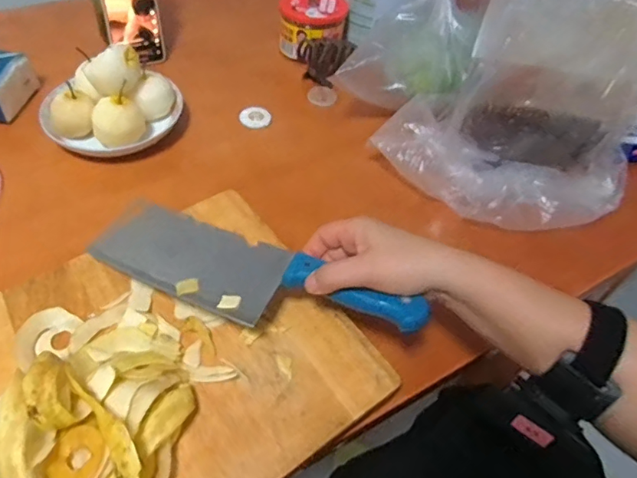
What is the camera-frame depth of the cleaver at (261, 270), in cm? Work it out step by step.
Edge pixels: (108, 228), (418, 330)
Actual span across the line of sight ≈ 27.0 cm
Span in the image = sqrt((418 - 108)^2 + (330 - 228)^2) = 326 px
Focal length ≈ 490 px
Distance from the camera = focal length * actual span / span in the image = 490 * 27.0 / 326 = 40.6 cm
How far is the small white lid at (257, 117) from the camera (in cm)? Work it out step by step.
Edge pixels: (238, 117), (272, 117)
Actual span across the line of sight ≈ 4.5 cm
Span in the image = 272 - 238 = 34 px
Distance from the camera = focal length * actual span / span in the image = 490 * 4.5 / 34 = 64.9 cm
